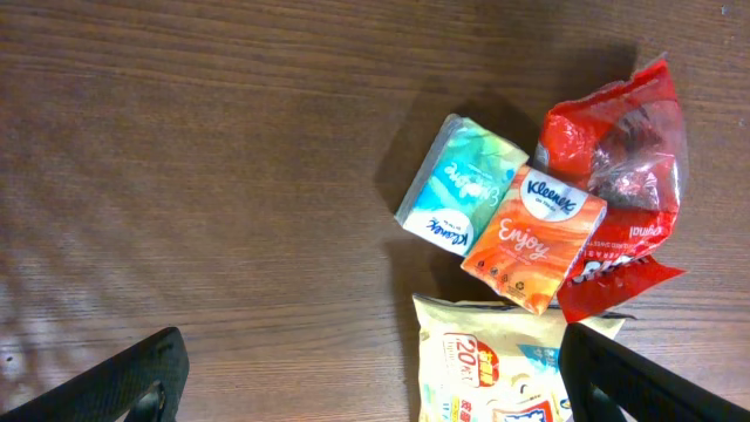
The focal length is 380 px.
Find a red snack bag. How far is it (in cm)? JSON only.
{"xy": [613, 141], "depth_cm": 21.5}
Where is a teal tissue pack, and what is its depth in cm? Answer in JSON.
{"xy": [472, 163], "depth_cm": 22.4}
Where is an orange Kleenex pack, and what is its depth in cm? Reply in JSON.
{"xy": [522, 257], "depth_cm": 21.9}
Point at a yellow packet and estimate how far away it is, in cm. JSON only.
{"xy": [490, 380], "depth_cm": 23.6}
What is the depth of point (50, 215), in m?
0.22
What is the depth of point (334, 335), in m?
0.27
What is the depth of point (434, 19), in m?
0.23
